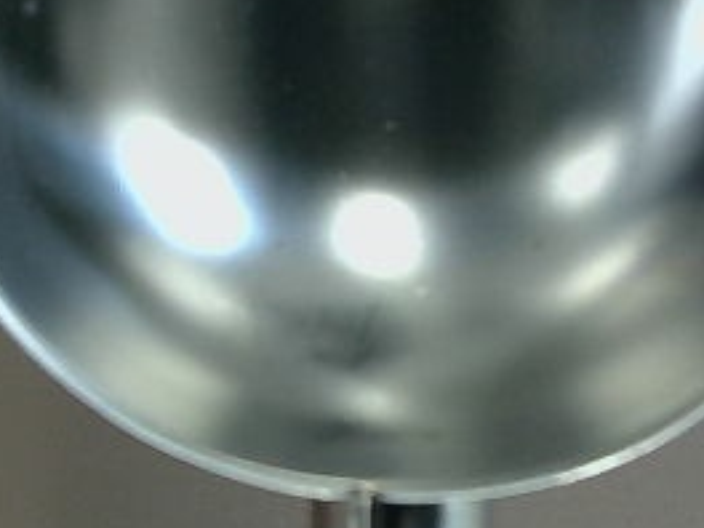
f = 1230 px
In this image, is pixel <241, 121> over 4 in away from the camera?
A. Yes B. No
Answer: A. Yes
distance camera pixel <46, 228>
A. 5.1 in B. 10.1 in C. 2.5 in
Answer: A. 5.1 in
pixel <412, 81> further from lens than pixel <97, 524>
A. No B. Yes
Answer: A. No
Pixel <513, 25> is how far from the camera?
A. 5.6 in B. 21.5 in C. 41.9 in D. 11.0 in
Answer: A. 5.6 in
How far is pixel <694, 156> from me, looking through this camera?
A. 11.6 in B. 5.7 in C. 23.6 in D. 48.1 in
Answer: B. 5.7 in
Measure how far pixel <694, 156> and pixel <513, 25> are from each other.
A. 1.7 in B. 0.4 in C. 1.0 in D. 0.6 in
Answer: C. 1.0 in
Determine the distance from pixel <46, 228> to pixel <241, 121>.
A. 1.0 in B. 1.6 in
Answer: A. 1.0 in
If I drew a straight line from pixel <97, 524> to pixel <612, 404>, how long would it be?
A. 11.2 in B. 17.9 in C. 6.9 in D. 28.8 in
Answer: C. 6.9 in
